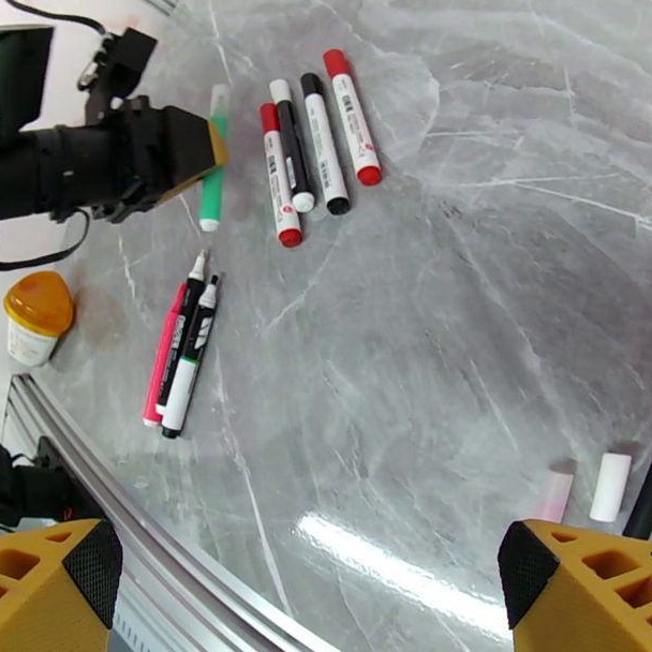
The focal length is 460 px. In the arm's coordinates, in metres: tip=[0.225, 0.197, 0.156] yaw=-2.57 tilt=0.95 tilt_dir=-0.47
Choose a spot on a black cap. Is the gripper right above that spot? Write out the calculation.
Black cap: pixel (312, 87)
Going straight down, the gripper lands at: (485, 494)
Gap right in the picture ≈ -0.089 m
Gap up in the picture ≈ 0.302 m
Picture right, in the arm's axes = (cos(yaw), sin(yaw)) = (cos(-2.57), sin(-2.57)) = (-0.841, -0.541)
Picture up, in the arm's axes = (-sin(yaw), cos(yaw)) = (0.541, -0.841)
Move = gap right · picture right + gap up · picture up = -0.089 · (-0.841, -0.541) + 0.302 · (0.541, -0.841) = (0.238, -0.206) m
Target = tip + move = (0.225, 0.197) + (0.238, -0.206) = (0.463, -0.009) m
Length of the move = √(0.238² + (-0.206)²) = 0.315 m
Lined up (within 0.02 m)? 0.315 ≥ 0.02, so no
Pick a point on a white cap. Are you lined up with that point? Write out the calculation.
White cap: pixel (616, 464)
Going straight down, the gripper lands at: (485, 494)
Gap right in the picture ≈ 0.069 m
Gap up in the picture ≈ 0.008 m
Picture right, in the arm's axes = (cos(yaw), sin(yaw)) = (cos(-2.57), sin(-2.57)) = (-0.841, -0.541)
Picture up, in the arm's axes = (-sin(yaw), cos(yaw)) = (0.541, -0.841)
Move = gap right · picture right + gap up · picture up = 0.069 · (-0.841, -0.541) + 0.008 · (0.541, -0.841) = (-0.054, -0.044) m
Target = tip + move = (0.225, 0.197) + (-0.054, -0.044) = (0.171, 0.153) m
Length of the move = √((-0.054)² + (-0.044)²) = 0.070 m
Lined up (within 0.02 m)? 0.070 ≥ 0.02, so no
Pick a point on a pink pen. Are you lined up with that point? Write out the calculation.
Pink pen: pixel (151, 417)
Going straight down, the gripper lands at: (485, 494)
Gap right in the picture ≈ -0.260 m
Gap up in the picture ≈ 0.056 m
Picture right, in the arm's axes = (cos(yaw), sin(yaw)) = (cos(-2.57), sin(-2.57)) = (-0.841, -0.541)
Picture up, in the arm's axes = (-sin(yaw), cos(yaw)) = (0.541, -0.841)
Move = gap right · picture right + gap up · picture up = -0.260 · (-0.841, -0.541) + 0.056 · (0.541, -0.841) = (0.249, 0.094) m
Target = tip + move = (0.225, 0.197) + (0.249, 0.094) = (0.474, 0.291) m
Length of the move = √(0.249² + 0.094²) = 0.266 m
Lined up (within 0.02 m)? 0.266 ≥ 0.02, so no
